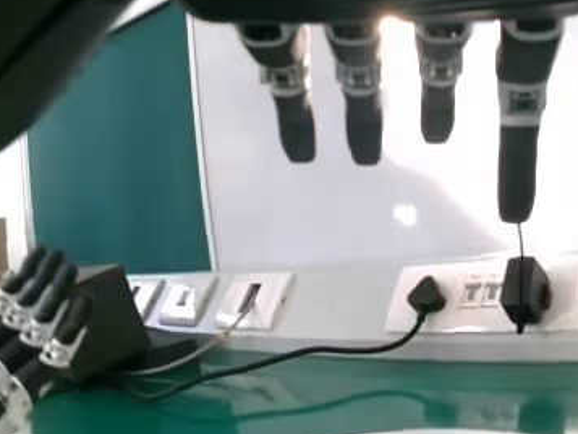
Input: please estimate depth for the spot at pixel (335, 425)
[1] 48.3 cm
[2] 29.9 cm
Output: [1]
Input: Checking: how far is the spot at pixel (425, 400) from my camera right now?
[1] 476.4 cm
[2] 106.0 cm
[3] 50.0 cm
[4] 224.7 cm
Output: [3]
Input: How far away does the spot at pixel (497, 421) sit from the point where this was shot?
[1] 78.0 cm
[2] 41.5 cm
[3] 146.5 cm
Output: [2]
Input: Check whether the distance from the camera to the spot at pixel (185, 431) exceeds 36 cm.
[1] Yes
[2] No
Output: [1]
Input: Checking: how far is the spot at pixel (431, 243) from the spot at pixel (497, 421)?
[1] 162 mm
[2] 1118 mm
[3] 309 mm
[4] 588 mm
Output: [3]
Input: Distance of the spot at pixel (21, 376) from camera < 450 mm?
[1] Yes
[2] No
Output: [1]
